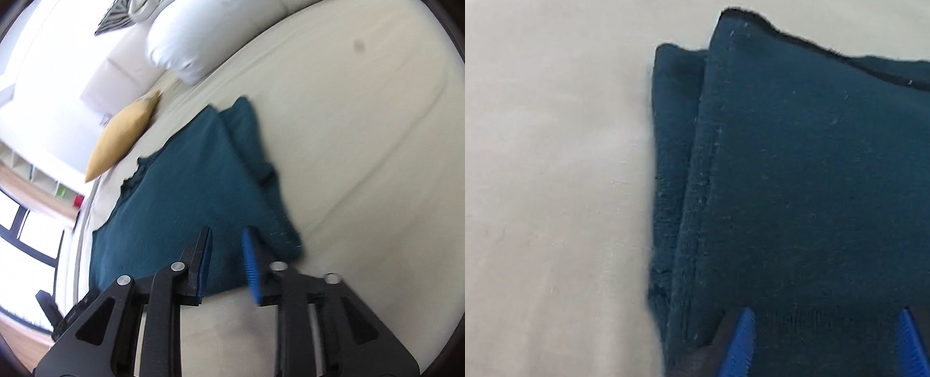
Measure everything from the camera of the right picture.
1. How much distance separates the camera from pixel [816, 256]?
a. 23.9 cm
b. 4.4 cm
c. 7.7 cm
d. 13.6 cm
d.
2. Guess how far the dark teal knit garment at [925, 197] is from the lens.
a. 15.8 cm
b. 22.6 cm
a.
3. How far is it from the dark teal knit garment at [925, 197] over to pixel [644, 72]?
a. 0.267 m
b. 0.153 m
b.
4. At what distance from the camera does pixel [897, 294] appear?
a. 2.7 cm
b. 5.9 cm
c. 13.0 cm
c.
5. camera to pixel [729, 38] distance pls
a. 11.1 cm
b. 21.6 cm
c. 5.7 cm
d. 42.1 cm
b.
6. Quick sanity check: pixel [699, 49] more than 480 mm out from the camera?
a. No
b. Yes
a.
